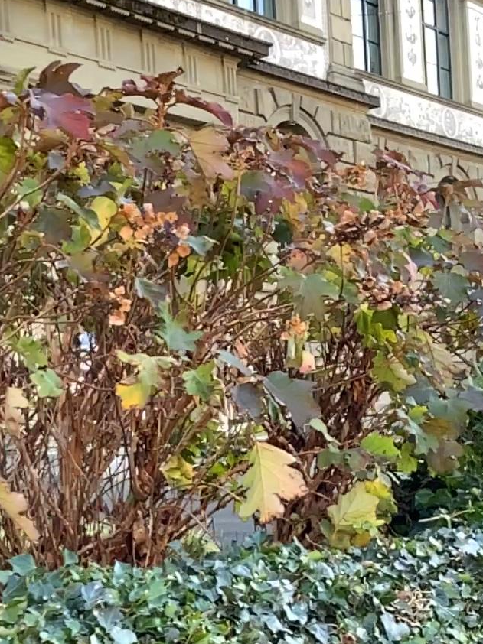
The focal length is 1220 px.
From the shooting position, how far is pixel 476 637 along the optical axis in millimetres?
2890

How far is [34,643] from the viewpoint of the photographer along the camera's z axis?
2104 millimetres

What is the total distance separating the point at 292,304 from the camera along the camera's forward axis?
3241 mm

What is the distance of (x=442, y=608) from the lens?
2.92 metres

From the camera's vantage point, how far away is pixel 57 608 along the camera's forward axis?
2271 mm

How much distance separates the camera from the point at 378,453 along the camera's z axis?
3.43 meters

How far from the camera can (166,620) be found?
2371 millimetres
